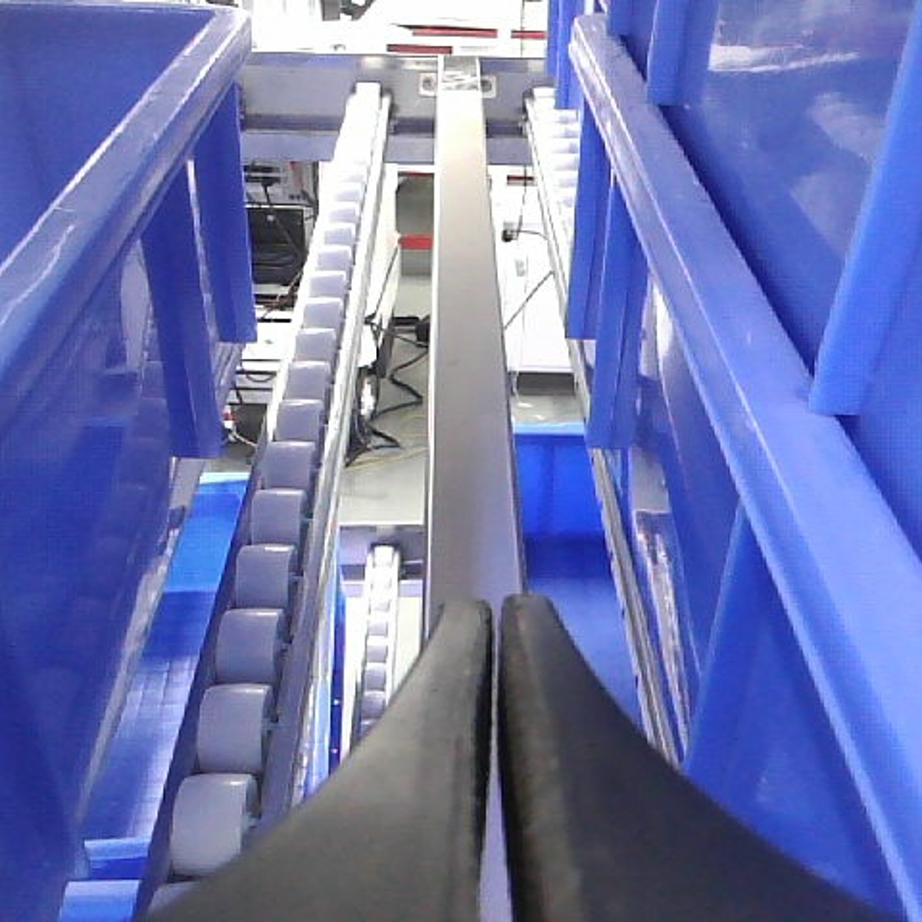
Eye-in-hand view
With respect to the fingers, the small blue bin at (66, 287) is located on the left.
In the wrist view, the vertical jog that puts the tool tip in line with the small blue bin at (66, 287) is 21 mm up.
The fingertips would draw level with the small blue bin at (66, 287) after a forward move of 123 mm.
